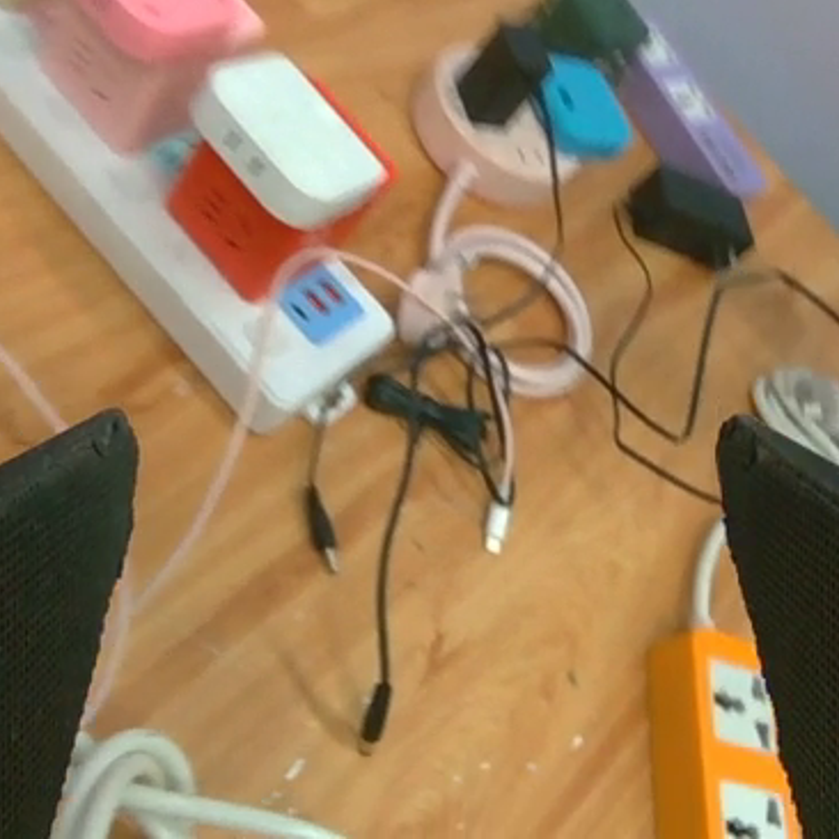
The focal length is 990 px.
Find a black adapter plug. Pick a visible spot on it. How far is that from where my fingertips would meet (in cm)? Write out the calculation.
Where the fingertips would meet: at (420, 422), depth ~ 14.9 cm
Black adapter plug: at (688, 218), depth ~ 60.5 cm
Ahead = object depth - fingertip depth = 60.5 - 14.9 = 45.6 cm
Right of the fingertips ~ 16.1 cm
Down from the fingertips ~ -6.7 cm
Total distance = sqrt(ahead**2 + right**2 + down**2) = sqrt(45.6**2 + 16.1**2 + (-6.7)**2) = 48.8 cm
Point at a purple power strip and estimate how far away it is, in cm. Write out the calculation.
Pixel: (681, 122)
Edge pixels: (654, 150), (713, 106)
Size in pixels = sqrt((713 - 654)**2 + (150 - 106)**2) = 74 px
Actual size ~ 5.3 cm
Depth = focal length * actual size / size in pixels = 990 * 5.3 / 74 = 70.9 cm
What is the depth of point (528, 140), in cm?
56.6
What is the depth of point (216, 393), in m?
0.41
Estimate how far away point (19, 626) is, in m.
0.10
